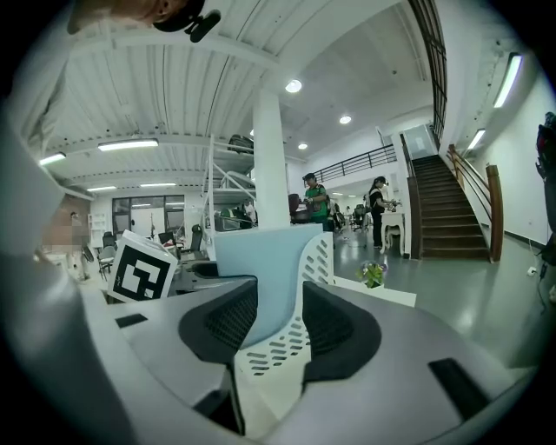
Q: What's the 3D distance pixel (189,235) to pixel (371,195)? [feet] Use a full sentence.
A: From pixel (189,235) to pixel (371,195) it is 20.3 feet.
Q: Tell me the distance from the camera to pixel (369,263). [feet] Use a full sentence.
A: The camera is separated from pixel (369,263) by 1.5 feet.
Q: Compute the depth of the white perforated file holder in camera coordinates. [feet] Use a full sentence. (Use "none" if it's out of view.)
A: In camera coordinates, the white perforated file holder has a depth of 0.9 feet.
